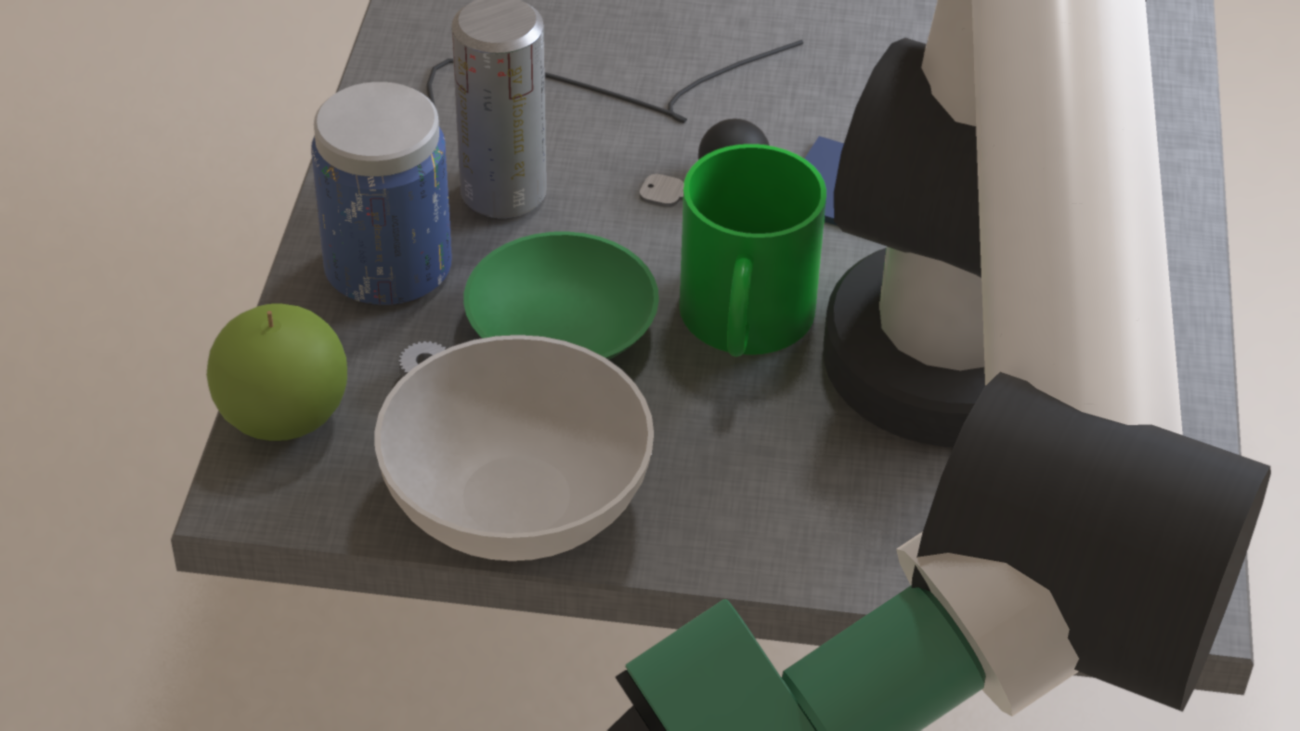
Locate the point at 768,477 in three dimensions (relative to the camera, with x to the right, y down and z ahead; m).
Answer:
(0.065, 0.061, 1.289)

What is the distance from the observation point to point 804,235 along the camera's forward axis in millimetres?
1305

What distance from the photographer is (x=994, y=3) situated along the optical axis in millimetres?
1118

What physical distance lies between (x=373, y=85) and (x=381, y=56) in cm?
21.2

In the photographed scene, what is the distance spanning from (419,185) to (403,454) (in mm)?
160

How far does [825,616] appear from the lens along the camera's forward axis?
122.4cm

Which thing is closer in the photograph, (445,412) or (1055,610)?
(1055,610)

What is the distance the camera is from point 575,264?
1391 mm

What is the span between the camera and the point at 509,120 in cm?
137.7

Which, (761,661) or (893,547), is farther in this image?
(893,547)

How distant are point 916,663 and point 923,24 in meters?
0.72

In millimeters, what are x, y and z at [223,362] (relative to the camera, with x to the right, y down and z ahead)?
(-229, -2, 1262)

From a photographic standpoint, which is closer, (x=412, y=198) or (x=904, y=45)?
(x=904, y=45)

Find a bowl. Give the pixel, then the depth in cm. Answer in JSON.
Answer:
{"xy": [564, 291], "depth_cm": 138.5}

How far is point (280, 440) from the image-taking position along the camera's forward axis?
1283 mm

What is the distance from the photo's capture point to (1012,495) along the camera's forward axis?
948mm

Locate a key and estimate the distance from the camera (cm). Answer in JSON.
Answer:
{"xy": [662, 190], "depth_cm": 145.3}

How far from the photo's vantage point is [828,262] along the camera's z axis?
4.639ft

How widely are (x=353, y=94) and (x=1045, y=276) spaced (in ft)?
1.58
